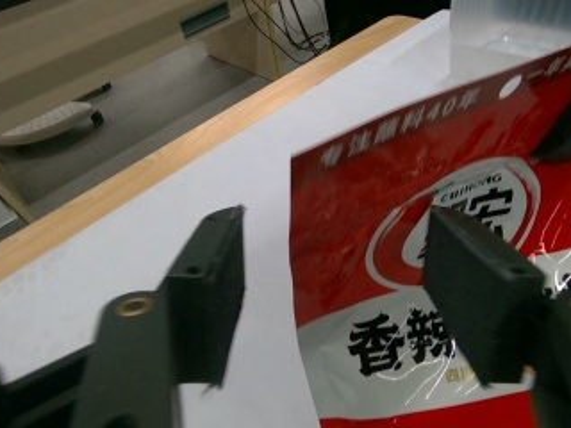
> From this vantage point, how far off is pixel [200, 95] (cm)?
Approx. 180.6 cm
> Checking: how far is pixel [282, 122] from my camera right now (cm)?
Approx. 45.8 cm
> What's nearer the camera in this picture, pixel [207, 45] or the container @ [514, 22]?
The container @ [514, 22]
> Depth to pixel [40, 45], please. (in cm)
Approx. 114.1 cm
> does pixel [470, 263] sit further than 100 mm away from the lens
No
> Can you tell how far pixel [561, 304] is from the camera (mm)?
Approx. 63 mm
